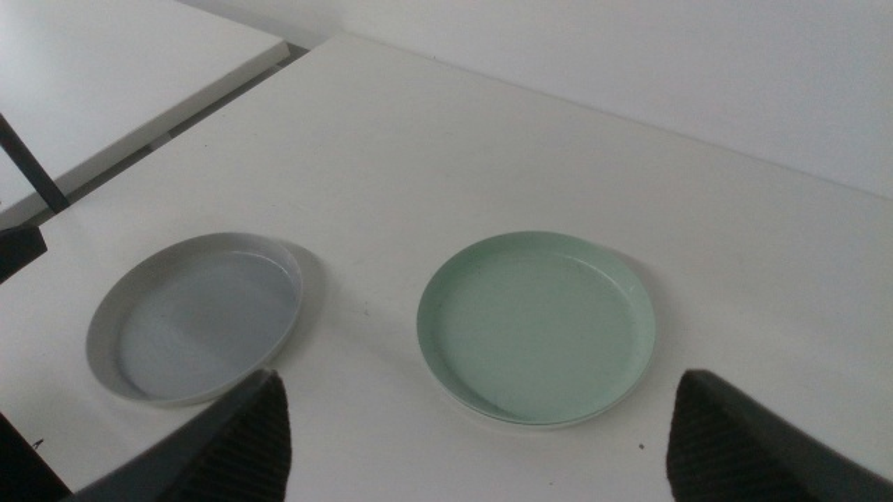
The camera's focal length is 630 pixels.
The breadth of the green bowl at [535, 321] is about 18.3 centimetres.
